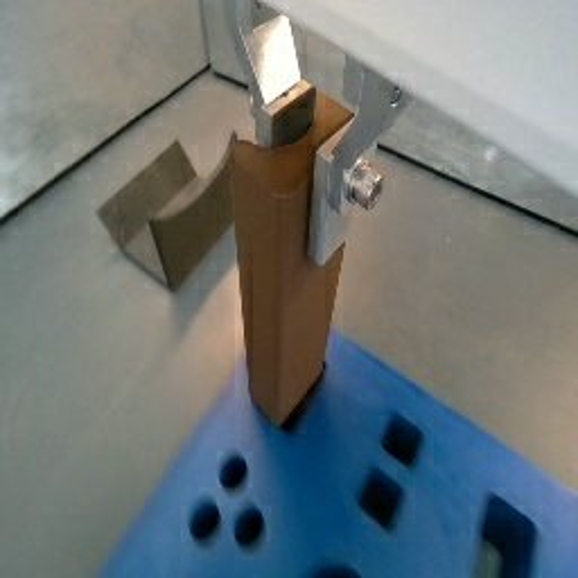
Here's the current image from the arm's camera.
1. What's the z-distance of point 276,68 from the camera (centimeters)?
12.3 cm or so.
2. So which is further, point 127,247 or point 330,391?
Point 127,247 is more distant.
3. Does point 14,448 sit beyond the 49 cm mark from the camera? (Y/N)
N
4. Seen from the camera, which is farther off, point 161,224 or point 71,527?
Point 161,224, by depth.
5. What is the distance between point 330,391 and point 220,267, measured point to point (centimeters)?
Straight line: 17.7 cm.
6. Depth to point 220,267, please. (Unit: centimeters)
It's 37.6 cm away.
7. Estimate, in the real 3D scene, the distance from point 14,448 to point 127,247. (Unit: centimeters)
I get 17.4 cm.
